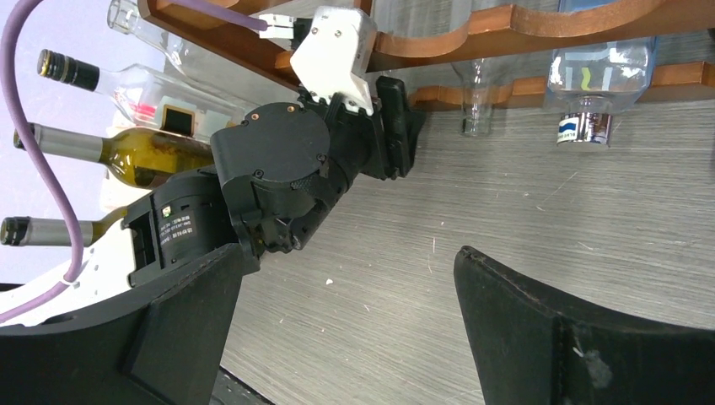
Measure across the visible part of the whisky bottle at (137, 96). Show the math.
Physical size: about 6.8 cm
Edge pixels: (128, 119), (149, 68)
Size in the image = sqrt((149 - 128)^2 + (119 - 68)^2) = 55 px
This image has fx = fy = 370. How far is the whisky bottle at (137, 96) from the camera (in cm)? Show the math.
Depth = focal length * physical size / size in the image = 370 * 6.8 / 55 = 45.7 cm
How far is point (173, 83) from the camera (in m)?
0.46
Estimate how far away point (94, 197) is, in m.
0.83
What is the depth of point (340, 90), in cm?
27.2
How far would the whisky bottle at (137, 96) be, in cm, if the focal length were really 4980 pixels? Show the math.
Depth = focal length * physical size / size in the image = 4980 * 6.8 / 55 = 615.7 cm
